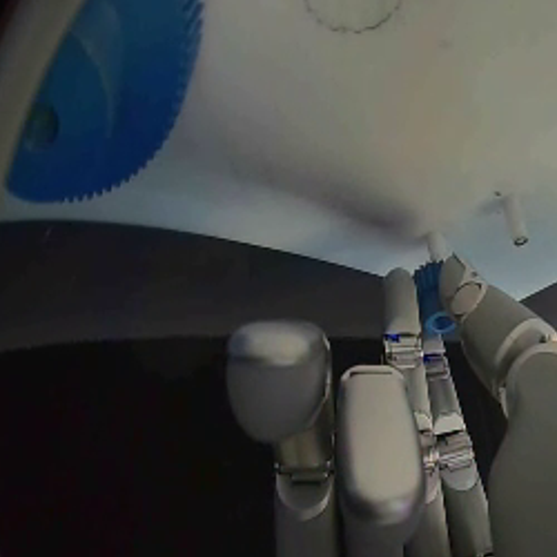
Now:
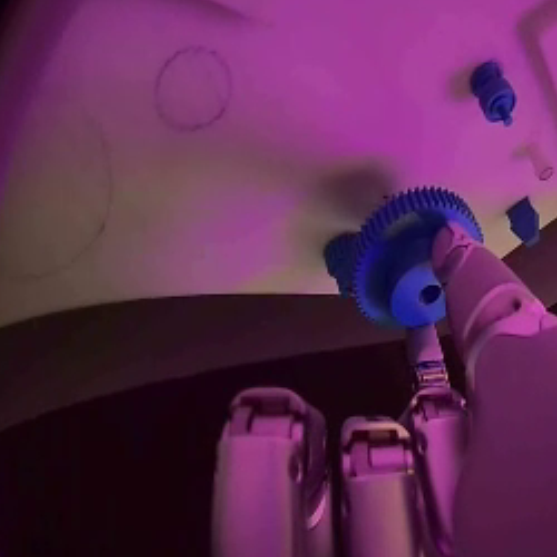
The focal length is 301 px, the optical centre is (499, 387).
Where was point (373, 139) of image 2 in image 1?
[517, 130]
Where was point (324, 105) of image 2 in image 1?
[491, 72]
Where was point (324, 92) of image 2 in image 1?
[498, 58]
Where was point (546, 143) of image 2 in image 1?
out of view
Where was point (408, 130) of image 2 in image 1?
[551, 133]
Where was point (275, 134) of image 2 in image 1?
[427, 81]
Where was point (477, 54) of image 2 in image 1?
out of view
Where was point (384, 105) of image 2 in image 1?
[543, 99]
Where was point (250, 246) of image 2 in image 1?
[341, 207]
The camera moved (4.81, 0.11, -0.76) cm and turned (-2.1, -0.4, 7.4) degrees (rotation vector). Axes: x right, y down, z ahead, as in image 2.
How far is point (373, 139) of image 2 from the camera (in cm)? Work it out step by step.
Match in image 1: (517, 130)
Lens distortion: too large to triangulate
Estimated depth ≈ 9.9 cm
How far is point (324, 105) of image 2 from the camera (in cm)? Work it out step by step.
Match in image 1: (491, 72)
Lens distortion: too large to triangulate
Estimated depth ≈ 7.5 cm
